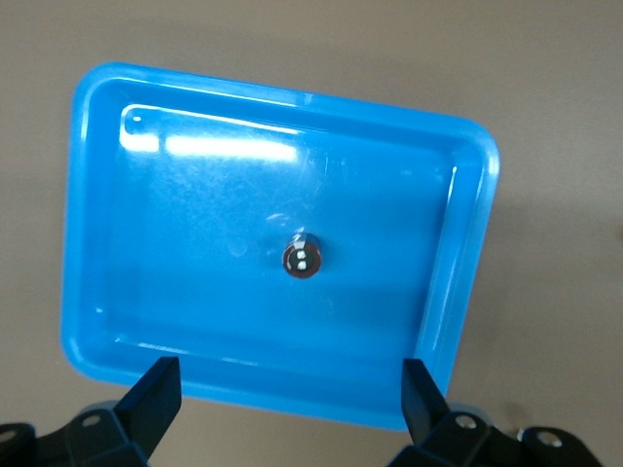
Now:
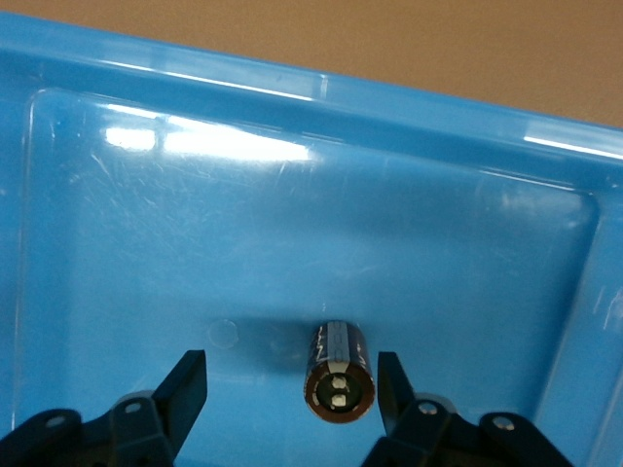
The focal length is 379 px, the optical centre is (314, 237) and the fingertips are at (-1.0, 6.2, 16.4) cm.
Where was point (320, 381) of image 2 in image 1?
[290, 254]
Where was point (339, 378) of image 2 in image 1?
[300, 252]
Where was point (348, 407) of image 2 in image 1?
[307, 268]
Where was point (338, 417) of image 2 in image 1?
[302, 275]
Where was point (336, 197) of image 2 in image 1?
[303, 161]
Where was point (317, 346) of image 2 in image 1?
[290, 241]
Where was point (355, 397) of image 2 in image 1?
[310, 263]
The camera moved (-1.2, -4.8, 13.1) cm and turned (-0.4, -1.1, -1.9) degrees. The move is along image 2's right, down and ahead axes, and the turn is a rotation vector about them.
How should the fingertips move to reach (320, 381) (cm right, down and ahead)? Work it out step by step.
Match in image 1: (290, 254)
Lens distortion: small
Without the rotation = (290, 254) rotated by (0.4, 1.1, 1.9) degrees = (297, 251)
Parallax in y = 251 − 381 = -130 px
Pixels from centre = 251 − 237 = 14 px
Depth = (focal length × move down − pixels from centre × move ahead) ÷ parallax = (379 × (-4.8) − 14 × 13.1) ÷ (-130) = (-1819.2 − 183.4) ÷ (-130) = -2002.6 ÷ (-130) = 15.4 cm
Right of the camera = (x − centre x) × depth ÷ focal length = (320 − 314) × 15.4 ÷ 379 = 0.2 cm
Down from the camera = (y − centre y) × depth ÷ focal length = (381 − 237) × 15.4 ÷ 379 = 5.9 cm
From the fingertips = (right, down, depth) − fingertips = (0.2, 5.9, 15.4) − (-1.0, 6.2, 16.4) = (1.2, -0.3, -1.0) cm
Would the fingertips close on that exact spot? yes
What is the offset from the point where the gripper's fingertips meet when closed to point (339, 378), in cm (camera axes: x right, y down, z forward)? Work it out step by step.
Match in image 1: (300, 252)
Lens distortion: small
Without the rotation = (300, 252) rotated by (0.4, 1.1, 1.9) degrees = (307, 249)
Parallax in y = 249 − 378 = -129 px
Pixels from centre = 249 − 237 = 12 px
Depth = (focal length × move down − pixels from centre × move ahead) ÷ parallax = (379 × (-4.8) − 12 × 13.1) ÷ (-129) = (-1819.2 − 157.2) ÷ (-129) = -1976.4 ÷ (-129) = 15.3 cm
Right of the camera = (x − centre x) × depth ÷ focal length = (339 − 314) × 15.3 ÷ 379 = 1.0 cm
Down from the camera = (y − centre y) × depth ÷ focal length = (378 − 237) × 15.3 ÷ 379 = 5.7 cm
From the fingertips = (right, down, depth) − fingertips = (1.0, 5.7, 15.3) − (-1.0, 6.2, 16.4) = (2.0, -0.5, -1.1) cm
Would the fingertips close on that exact spot? maybe
